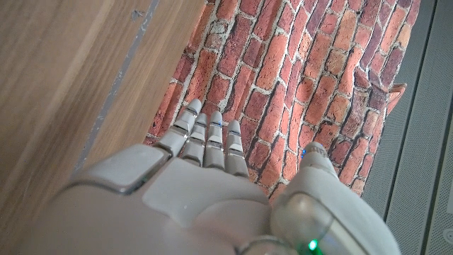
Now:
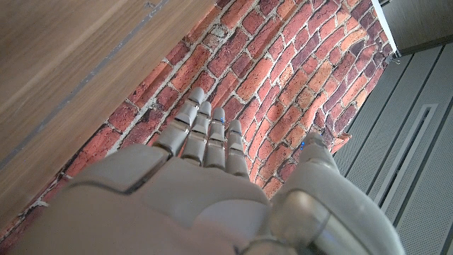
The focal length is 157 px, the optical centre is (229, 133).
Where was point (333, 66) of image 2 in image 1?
[357, 12]
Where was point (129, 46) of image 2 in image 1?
[131, 74]
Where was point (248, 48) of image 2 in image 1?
[254, 32]
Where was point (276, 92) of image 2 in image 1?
[299, 68]
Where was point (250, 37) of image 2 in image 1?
[253, 20]
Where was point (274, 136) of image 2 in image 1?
[311, 117]
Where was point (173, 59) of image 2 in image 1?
[180, 76]
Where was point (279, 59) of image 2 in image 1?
[292, 30]
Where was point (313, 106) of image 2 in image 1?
[348, 67]
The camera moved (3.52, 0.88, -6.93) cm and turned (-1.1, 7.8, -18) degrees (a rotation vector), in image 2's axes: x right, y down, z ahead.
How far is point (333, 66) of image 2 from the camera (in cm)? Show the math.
In image 1: (357, 12)
Lens distortion: small, but non-square pixels can throw off triangulation
Depth: about 78.5 cm
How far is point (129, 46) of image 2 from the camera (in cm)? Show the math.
In image 1: (131, 74)
Lens distortion: small, but non-square pixels can throw off triangulation
Depth: about 30.9 cm
